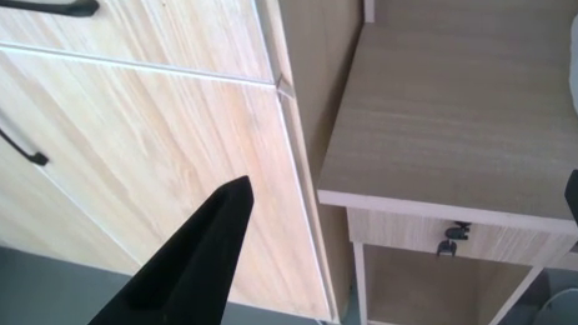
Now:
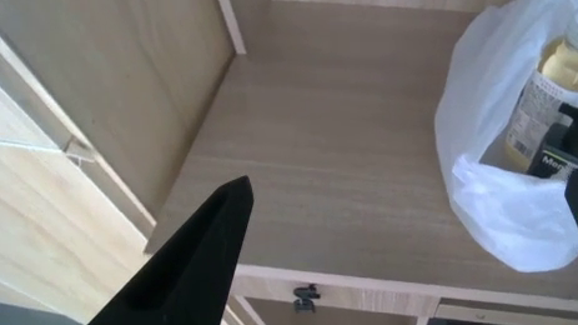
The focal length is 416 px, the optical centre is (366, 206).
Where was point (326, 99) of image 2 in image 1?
[456, 63]
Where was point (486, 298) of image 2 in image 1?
out of view
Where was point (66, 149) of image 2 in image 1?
[278, 85]
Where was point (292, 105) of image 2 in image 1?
[426, 68]
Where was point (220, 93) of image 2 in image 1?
[357, 55]
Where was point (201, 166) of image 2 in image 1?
[355, 117]
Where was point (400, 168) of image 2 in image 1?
[537, 124]
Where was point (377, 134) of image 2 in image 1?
[510, 95]
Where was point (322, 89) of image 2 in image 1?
[451, 55]
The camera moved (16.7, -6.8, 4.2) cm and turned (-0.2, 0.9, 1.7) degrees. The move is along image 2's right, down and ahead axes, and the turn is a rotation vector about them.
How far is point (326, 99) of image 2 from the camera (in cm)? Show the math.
In image 1: (456, 63)
Lens distortion: small
Without the rotation = (456, 63) rotated by (0.2, -0.9, -1.7) degrees = (445, 59)
Disparity in x = 445 − 326 = 119 px
Pixels from centre = 445 − 366 = 79 px
Depth = (focal length × move right − pixels from centre × move ahead) / disparity = (416 × 16.7 − 79 × 4.2) / 119 = (6947.2 − 331.8) / 119 = 6615.4 / 119 = 55.6 cm
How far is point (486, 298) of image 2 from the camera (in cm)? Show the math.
In image 1: out of view, so can't triangulate
Estimated depth ≈ 41.6 cm
